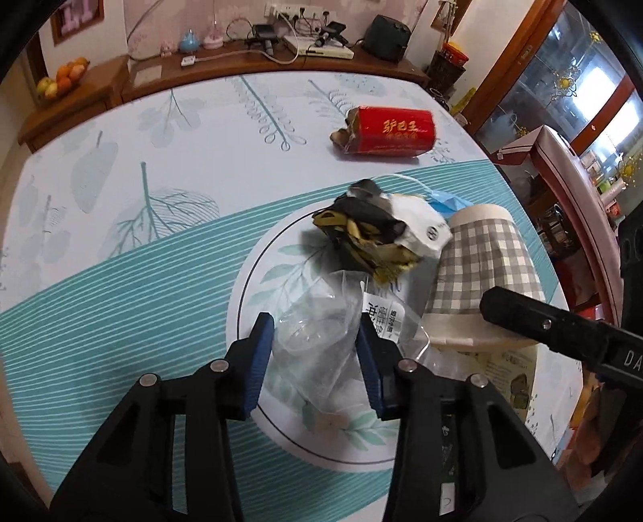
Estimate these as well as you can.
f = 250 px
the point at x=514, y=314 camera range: 8 centimeters
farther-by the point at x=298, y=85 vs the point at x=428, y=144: 5 centimeters
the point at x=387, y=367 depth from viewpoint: 8 centimeters
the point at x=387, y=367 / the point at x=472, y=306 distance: 7 centimeters
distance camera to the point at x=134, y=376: 11 centimeters
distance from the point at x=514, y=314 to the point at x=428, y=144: 18 centimeters
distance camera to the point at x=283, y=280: 16 centimeters
